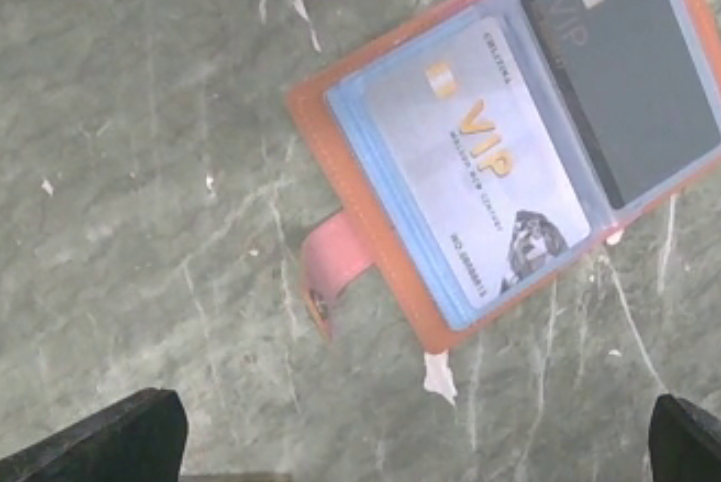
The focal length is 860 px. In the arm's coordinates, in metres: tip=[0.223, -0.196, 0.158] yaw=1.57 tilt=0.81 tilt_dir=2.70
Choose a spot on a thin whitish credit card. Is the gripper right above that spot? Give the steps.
Thin whitish credit card: pixel (458, 119)
Going straight down, the gripper lands at: (276, 299)
Error right in the picture: about 0.061 m
Error up in the picture: about 0.058 m
Picture right, in the arm's axes = (cos(yaw), sin(yaw)) = (cos(1.57), sin(1.57)) = (0.001, 1.000)
Picture up, in the arm's axes = (-sin(yaw), cos(yaw)) = (-1.000, 0.001)
Move = error right * picture right + error up * picture up = 0.061 * (0.001, 1.000) + 0.058 * (-1.000, 0.001) = (-0.058, 0.061) m
New position = tip + move = (0.223, -0.196) + (-0.058, 0.061) = (0.165, -0.135) m
Length of the move = sqrt((-0.058)^2 + 0.061^2) = 0.084 m
Lined up (within 0.02 m)? 0.084 >= 0.02, so no
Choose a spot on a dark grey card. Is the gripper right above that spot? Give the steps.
Dark grey card: pixel (605, 20)
Going straight down, the gripper lands at: (276, 299)
Error right in the picture: about 0.118 m
Error up in the picture: about 0.094 m
Picture right, in the arm's axes = (cos(yaw), sin(yaw)) = (cos(1.57), sin(1.57)) = (0.001, 1.000)
Picture up, in the arm's axes = (-sin(yaw), cos(yaw)) = (-1.000, 0.001)
Move = error right * picture right + error up * picture up = 0.118 * (0.001, 1.000) + 0.094 * (-1.000, 0.001) = (-0.094, 0.118) m
New position = tip + move = (0.223, -0.196) + (-0.094, 0.118) = (0.129, -0.078) m
Length of the move = sqrt((-0.094)^2 + 0.118^2) = 0.151 m
Lined up (within 0.02 m)? 0.151 >= 0.02, so no
